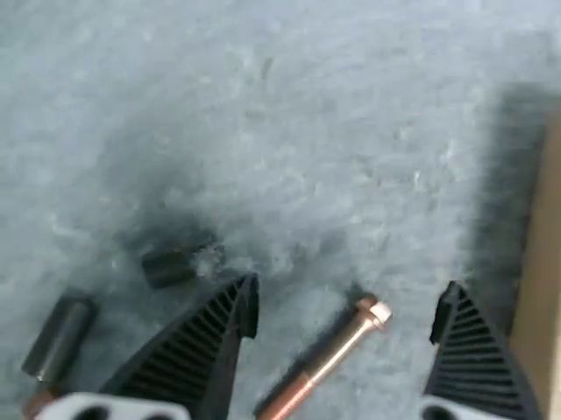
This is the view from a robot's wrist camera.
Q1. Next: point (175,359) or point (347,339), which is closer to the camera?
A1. point (175,359)

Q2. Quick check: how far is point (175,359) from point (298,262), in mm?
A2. 107

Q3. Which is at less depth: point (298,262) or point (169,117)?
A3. point (298,262)

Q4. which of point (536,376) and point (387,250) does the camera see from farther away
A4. point (387,250)

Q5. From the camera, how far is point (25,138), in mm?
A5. 223

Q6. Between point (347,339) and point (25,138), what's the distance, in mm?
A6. 205

